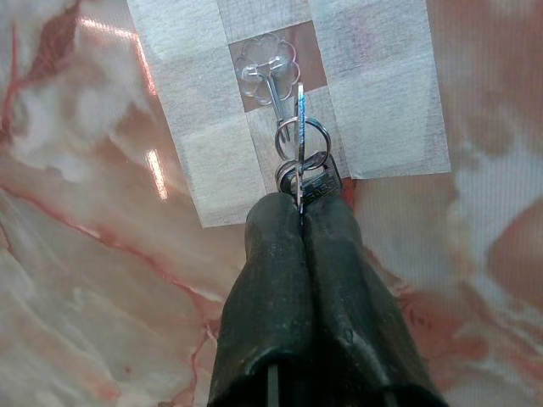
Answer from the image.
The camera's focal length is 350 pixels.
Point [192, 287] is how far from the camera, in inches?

It's roughly 6.8 in from the lens.

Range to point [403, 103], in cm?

Depth: 11.8 cm.

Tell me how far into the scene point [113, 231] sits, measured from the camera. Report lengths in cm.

The camera is 17.2 cm from point [113, 231].

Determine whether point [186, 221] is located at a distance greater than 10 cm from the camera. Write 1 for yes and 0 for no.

1

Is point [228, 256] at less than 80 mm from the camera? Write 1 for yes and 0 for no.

0

